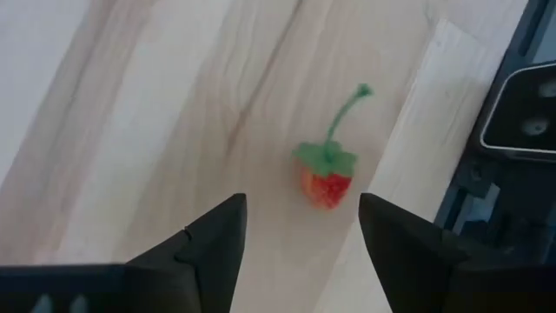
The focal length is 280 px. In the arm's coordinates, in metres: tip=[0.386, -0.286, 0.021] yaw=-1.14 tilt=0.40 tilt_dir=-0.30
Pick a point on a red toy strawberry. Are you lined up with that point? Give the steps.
Red toy strawberry: at (327, 162)
Spot straight below the gripper: (290, 198)
Offset right in the picture ≈ 0.016 m
Offset up in the picture ≈ 0.017 m
Picture right, in the arm's axes = (cos(yaw), sin(yaw)) = (cos(-1.14), sin(-1.14)) = (0.418, -0.909)
Picture up, in the arm's axes = (-sin(yaw), cos(yaw)) = (0.909, 0.418)
Move = offset right × picture right + offset up × picture up = 0.016 × (0.418, -0.909) + 0.017 × (0.909, 0.418) = (0.022, -0.007) m
New position = tip + move = (0.386, -0.286) + (0.022, -0.007) = (0.408, -0.293) m
Distance to move = √(0.022² + (-0.007)²) = 0.023 m
Lined up (within 0.02 m)? 0.023 ≥ 0.02, so no
